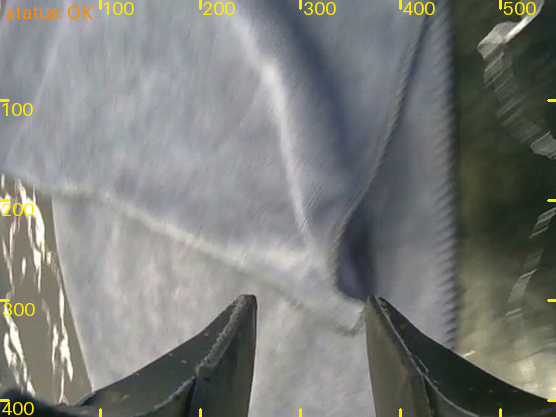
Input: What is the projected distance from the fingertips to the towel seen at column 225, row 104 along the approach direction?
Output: 5 inches
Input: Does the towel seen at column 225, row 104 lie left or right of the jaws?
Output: left
